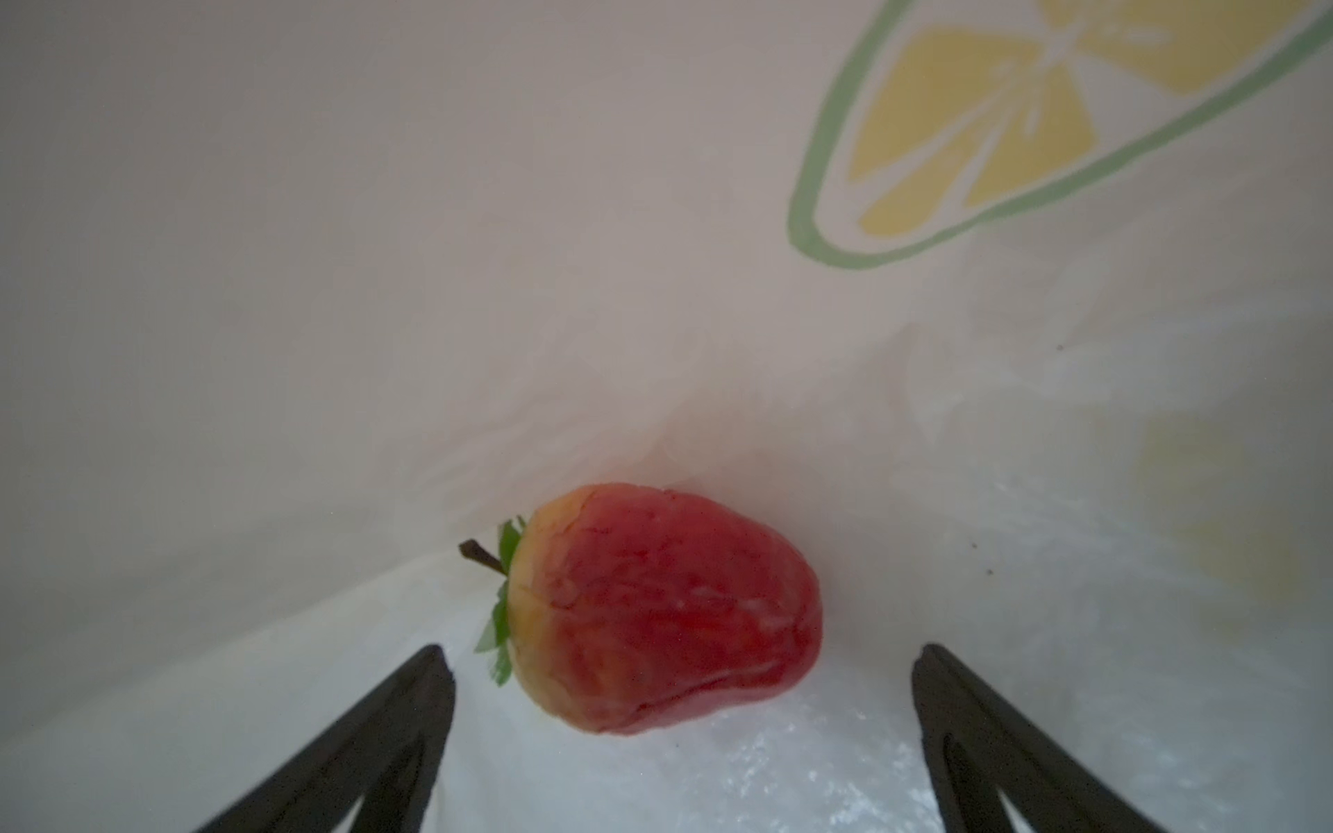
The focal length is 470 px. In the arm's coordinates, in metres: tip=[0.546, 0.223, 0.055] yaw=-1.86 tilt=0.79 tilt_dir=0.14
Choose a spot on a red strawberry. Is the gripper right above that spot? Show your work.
Red strawberry: pixel (664, 613)
Where the gripper would land: (688, 662)
Gap right in the image ~ -0.006 m
Gap up in the image ~ 0.010 m
Image right, in the arm's axes = (cos(yaw), sin(yaw)) = (cos(-1.86), sin(-1.86)) = (-0.285, -0.958)
Image up, in the arm's axes = (-sin(yaw), cos(yaw)) = (0.958, -0.285)
Move = gap right * image right + gap up * image up = -0.006 * (-0.285, -0.958) + 0.010 * (0.958, -0.285) = (0.011, 0.003) m
Target = tip + move = (0.546, 0.223) + (0.011, 0.003) = (0.557, 0.226) m
Length of the move = sqrt(0.011**2 + 0.003**2) = 0.011 m
Lined up (within 0.02 m)? 0.011 < 0.02, so yes
